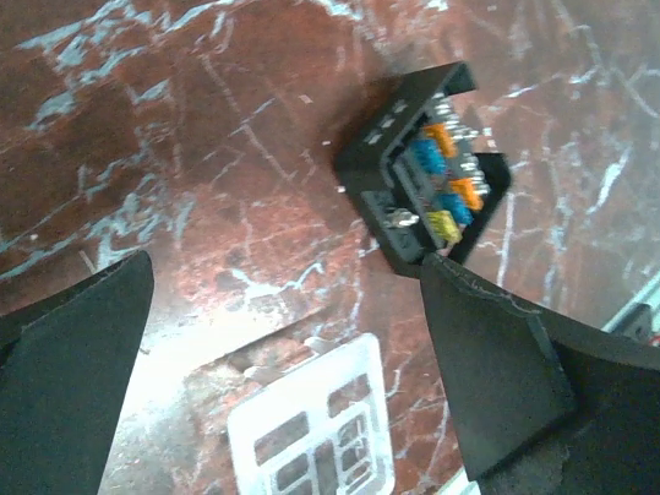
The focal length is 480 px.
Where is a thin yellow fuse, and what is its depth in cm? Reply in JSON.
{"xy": [440, 219], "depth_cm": 24.0}
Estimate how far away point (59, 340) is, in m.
0.089
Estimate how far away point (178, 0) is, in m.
0.182
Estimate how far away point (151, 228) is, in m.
0.179
